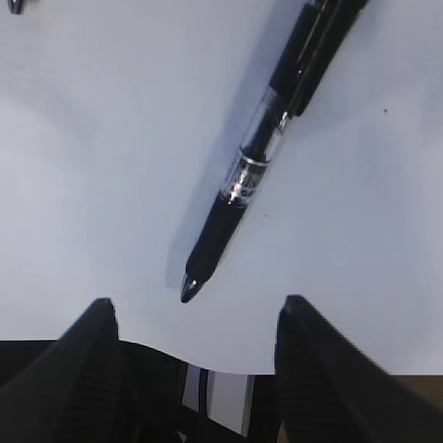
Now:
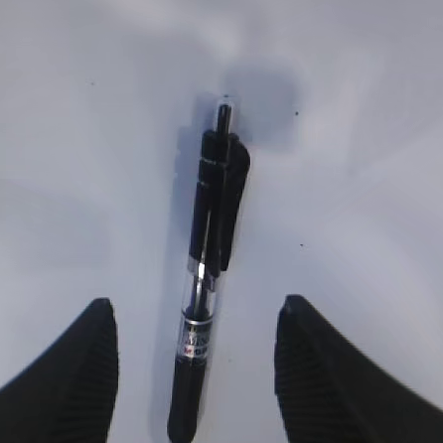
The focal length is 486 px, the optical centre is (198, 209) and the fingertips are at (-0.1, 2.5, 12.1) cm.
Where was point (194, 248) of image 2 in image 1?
[277, 79]
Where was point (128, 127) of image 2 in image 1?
out of view
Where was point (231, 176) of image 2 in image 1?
[347, 2]
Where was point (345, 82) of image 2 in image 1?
out of view
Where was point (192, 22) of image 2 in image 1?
out of view
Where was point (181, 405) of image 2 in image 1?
[207, 244]
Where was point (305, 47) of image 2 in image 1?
out of view
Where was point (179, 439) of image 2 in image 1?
[195, 276]
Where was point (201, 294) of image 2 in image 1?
[266, 133]
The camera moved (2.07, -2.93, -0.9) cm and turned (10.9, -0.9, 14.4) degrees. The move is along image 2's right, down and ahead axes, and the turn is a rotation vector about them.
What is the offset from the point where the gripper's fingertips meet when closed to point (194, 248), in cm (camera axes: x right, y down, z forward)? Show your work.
In image 1: (277, 79)
Lens distortion: small
Corrected for the turn = (277, 79) rotated by (-10.9, 0.9, -14.4) degrees = (260, 157)
Parallax in y = 157 − 248 = -91 px
Pixels from centre = 157 − 209 = -52 px
Depth = (focal length × move down − pixels from centre × move ahead) / parallax = (486 × (-2.93) − (-52) × (-0.9)) / (-91) = (-1423.98 − 46.8) / (-91) = -1470.78 / (-91) = 16.2 cm
Right of the camera = (x − centre x) × depth / focal length = (194 − 198) × 16.2 / 486 = -0.1 cm
Down from the camera = (y − centre y) × depth / focal length = (248 − 209) × 16.2 / 486 = 1.3 cm
From the fingertips = (right, down, depth) − fingertips = (-0.1, 1.3, 16.2) − (-0.1, 2.5, 12.1) = (0.0, -1.2, 4.1) cm
Would closing now pinch that exact spot? no
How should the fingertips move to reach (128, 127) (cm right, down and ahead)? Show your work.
In image 1: out of view, so can't triangulate
Depth ≈ 15.6 cm
Right of the camera = (x − centre x) × depth / focal length = (128 − 198) × 15.6 / 486 = -2.2 cm
Down from the camera = (y − centre y) × depth / focal length = (127 − 209) × 15.6 / 486 = -2.6 cm
From the fingertips = (right, down, depth) − fingertips = (-2.2, -2.6, 15.6) − (-0.1, 2.5, 12.1) = (-2.1, -5.1, 3.5) cm
Would closing now pinch that exact spot? no
